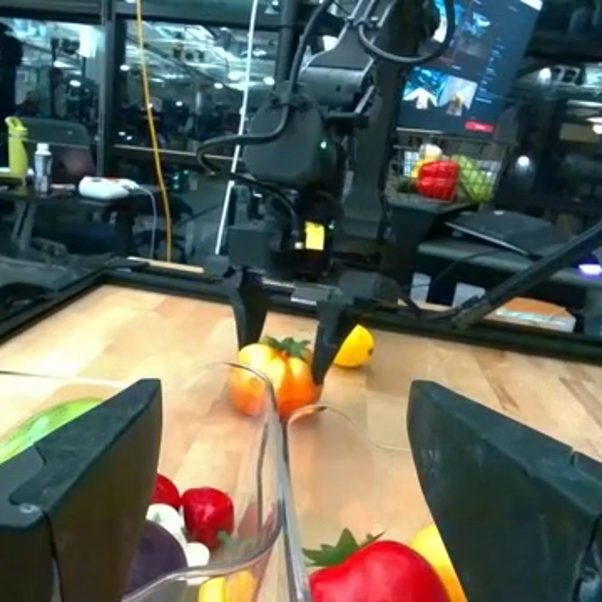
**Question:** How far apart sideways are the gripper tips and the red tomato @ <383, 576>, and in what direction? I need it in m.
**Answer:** right 0.050

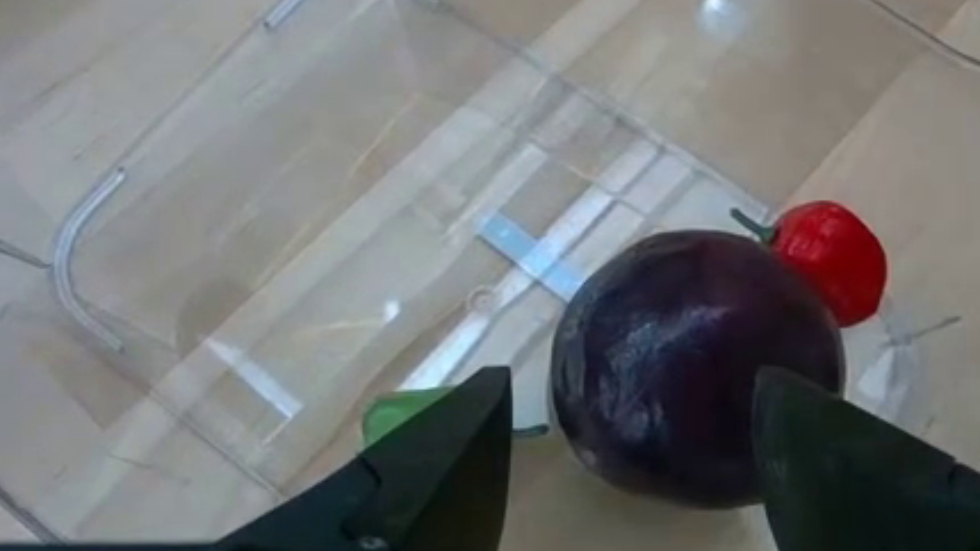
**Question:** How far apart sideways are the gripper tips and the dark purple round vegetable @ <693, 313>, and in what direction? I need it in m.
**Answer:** right 0.015

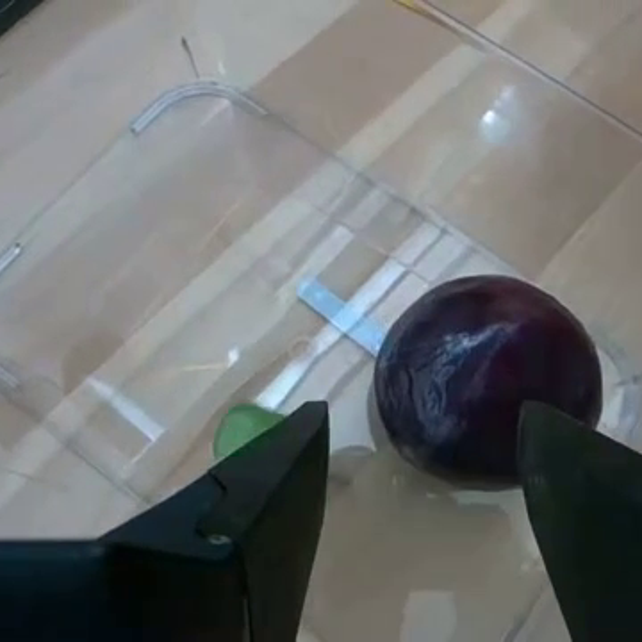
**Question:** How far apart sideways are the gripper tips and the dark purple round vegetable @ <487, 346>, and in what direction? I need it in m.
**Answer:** right 0.021

